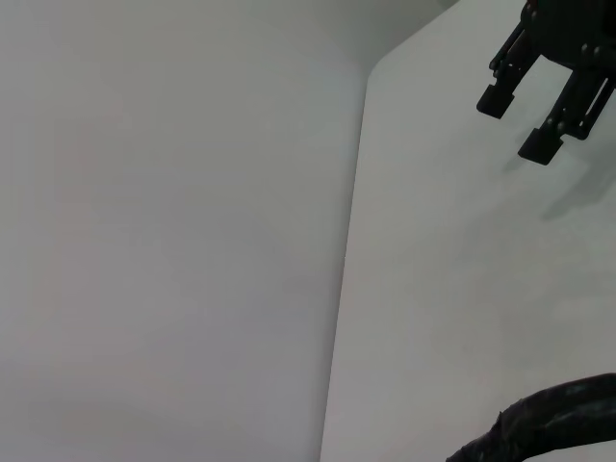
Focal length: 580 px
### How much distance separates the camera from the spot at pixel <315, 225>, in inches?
22.3 in

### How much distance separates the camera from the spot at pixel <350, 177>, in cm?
62.7 cm

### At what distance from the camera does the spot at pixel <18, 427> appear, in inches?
13.2 in

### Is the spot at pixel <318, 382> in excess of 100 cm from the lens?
no

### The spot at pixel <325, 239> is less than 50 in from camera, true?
yes

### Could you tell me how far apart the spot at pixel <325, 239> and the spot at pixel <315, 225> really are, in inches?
0.7 in

